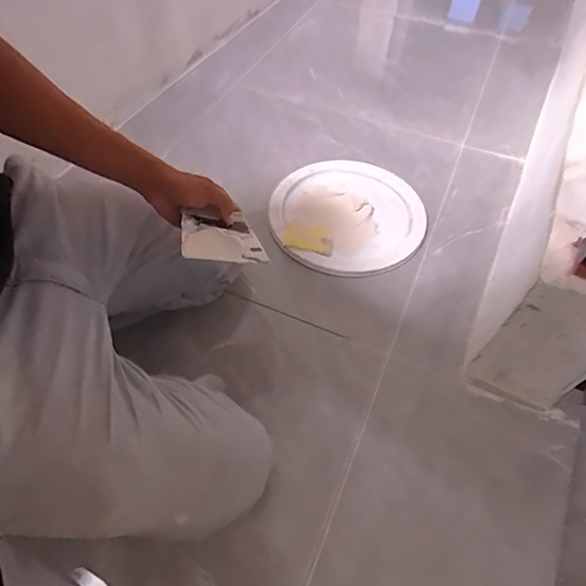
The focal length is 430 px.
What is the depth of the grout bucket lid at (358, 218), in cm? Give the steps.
Edges: (268, 218), (426, 218)
Physical size ≈ 30.7 cm
Size in pixels = 426 − 268 = 158 px
Distance = focal length × physical size / size in pixels = 430 × 30.7 / 158 = 83.6 cm
